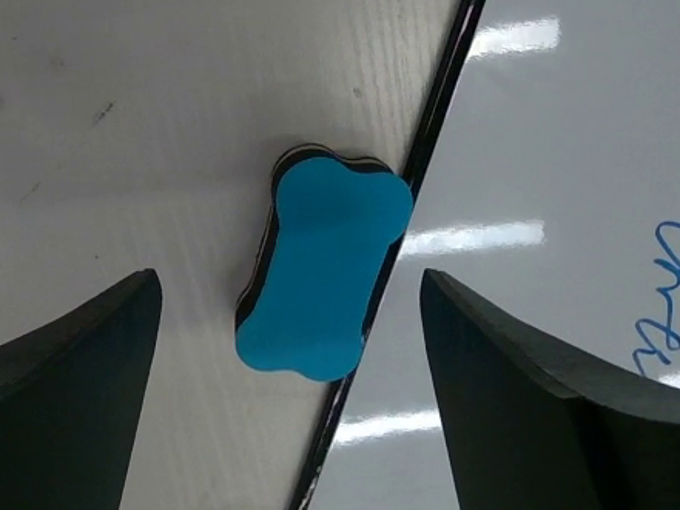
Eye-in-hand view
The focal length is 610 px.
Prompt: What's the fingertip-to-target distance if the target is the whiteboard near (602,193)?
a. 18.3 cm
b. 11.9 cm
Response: b

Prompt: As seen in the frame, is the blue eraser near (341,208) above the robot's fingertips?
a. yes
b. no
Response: a

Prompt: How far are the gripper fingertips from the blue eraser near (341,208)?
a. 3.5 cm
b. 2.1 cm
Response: a

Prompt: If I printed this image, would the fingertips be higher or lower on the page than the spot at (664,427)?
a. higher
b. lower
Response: a

